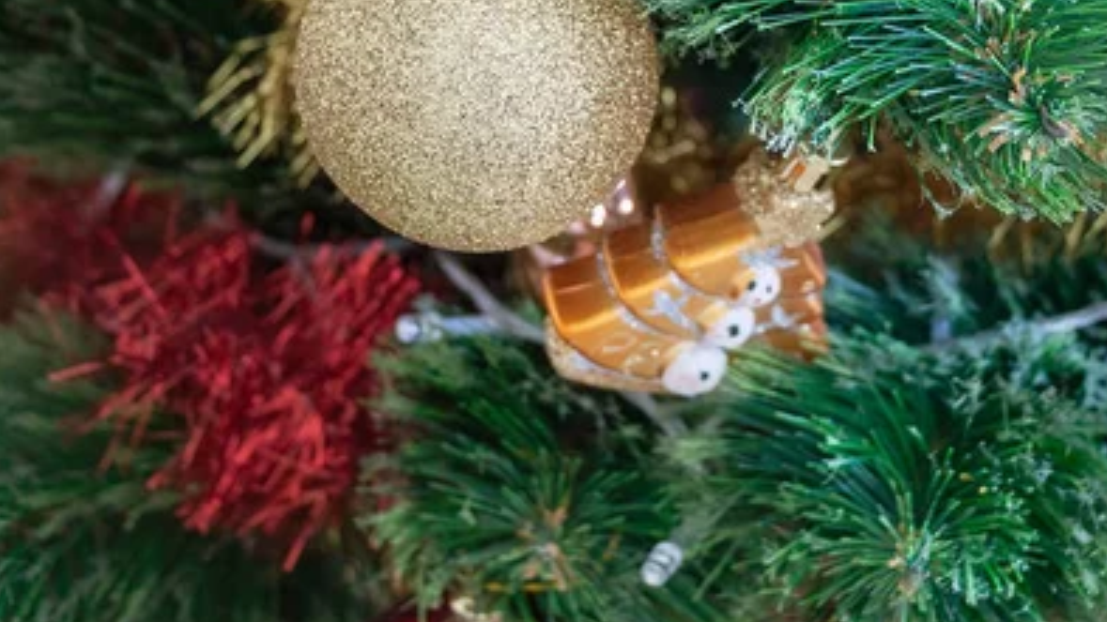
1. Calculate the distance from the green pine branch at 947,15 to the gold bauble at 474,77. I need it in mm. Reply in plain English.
The distance separating the green pine branch at 947,15 and the gold bauble at 474,77 is roughly 79mm.
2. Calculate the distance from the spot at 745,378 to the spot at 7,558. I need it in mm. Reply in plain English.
The distance separating the spot at 745,378 and the spot at 7,558 is roughly 168mm.
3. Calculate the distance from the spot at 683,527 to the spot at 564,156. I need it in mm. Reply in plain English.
The distance separating the spot at 683,527 and the spot at 564,156 is roughly 123mm.
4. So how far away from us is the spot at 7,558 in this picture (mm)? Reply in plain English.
The spot at 7,558 appears at a camera distance of 493mm.
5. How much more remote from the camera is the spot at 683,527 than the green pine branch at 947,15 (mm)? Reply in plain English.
The depth of the spot at 683,527 exceeds that of the green pine branch at 947,15 by 113mm.
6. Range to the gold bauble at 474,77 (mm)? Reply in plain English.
The gold bauble at 474,77 has a depth from the camera of 375mm.
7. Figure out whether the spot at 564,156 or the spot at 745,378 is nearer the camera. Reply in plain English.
Comparing the spot at 745,378 and the spot at 564,156, the smaller distance from the camera belongs to the spot at 564,156.
